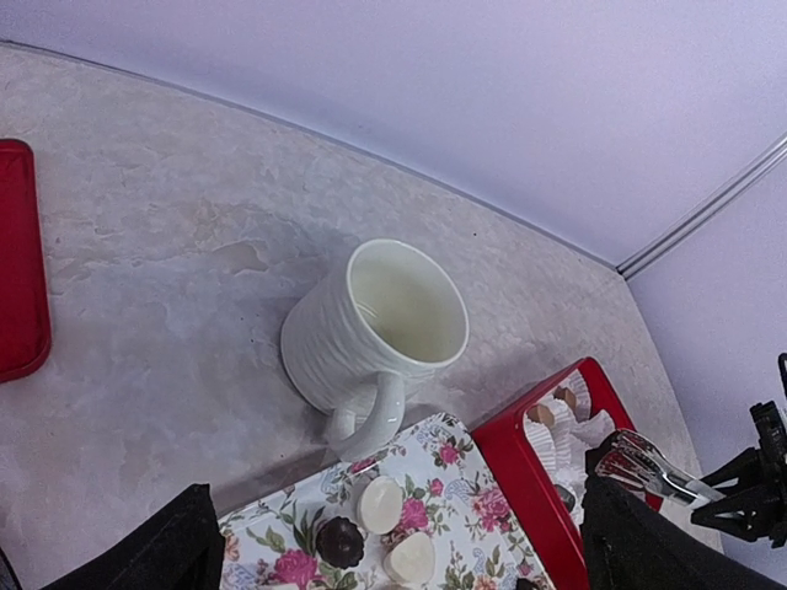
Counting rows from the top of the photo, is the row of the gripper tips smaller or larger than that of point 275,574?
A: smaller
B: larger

A

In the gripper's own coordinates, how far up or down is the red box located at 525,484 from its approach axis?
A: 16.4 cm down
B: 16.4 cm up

A

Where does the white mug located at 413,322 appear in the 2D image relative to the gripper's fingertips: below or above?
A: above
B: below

A

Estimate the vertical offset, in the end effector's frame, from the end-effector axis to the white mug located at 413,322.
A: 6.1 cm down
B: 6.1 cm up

A

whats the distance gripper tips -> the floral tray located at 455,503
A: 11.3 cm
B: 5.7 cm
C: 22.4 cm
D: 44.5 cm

C

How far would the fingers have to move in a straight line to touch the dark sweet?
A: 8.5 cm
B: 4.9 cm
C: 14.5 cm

C

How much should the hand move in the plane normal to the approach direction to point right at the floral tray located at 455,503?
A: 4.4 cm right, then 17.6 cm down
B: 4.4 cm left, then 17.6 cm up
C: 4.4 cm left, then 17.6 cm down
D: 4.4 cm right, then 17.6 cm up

A

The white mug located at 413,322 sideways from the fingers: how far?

1.3 cm right

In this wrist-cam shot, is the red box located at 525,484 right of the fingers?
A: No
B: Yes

B

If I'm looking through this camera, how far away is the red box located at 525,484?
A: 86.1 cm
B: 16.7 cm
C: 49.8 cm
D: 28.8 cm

D

